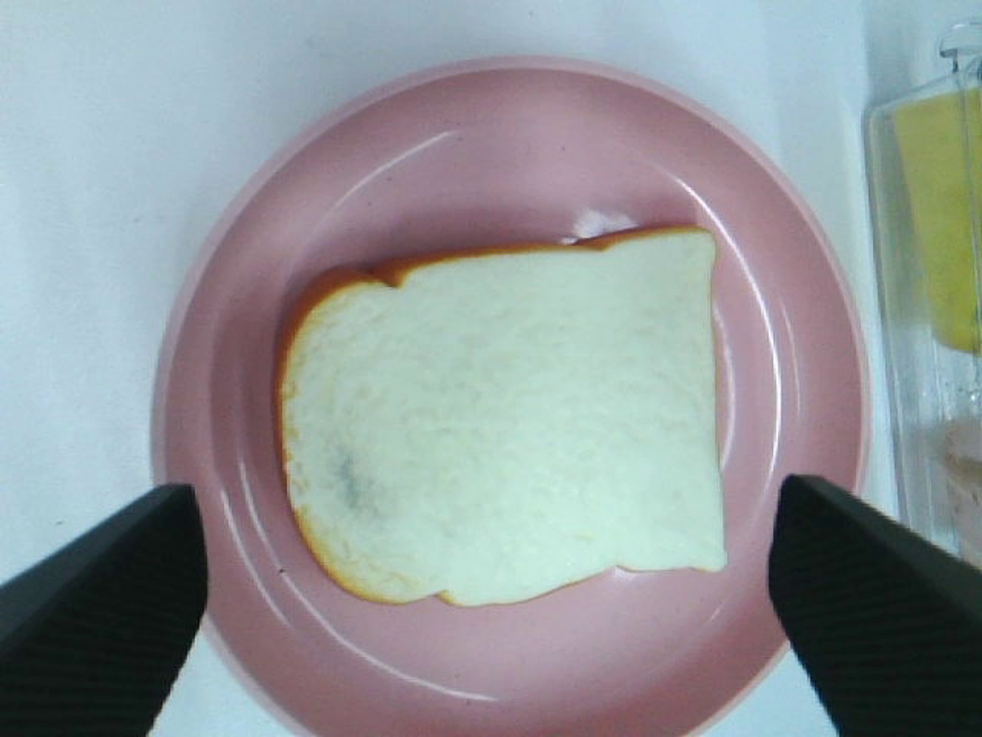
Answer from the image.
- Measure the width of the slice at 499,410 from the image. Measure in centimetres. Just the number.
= 12.8
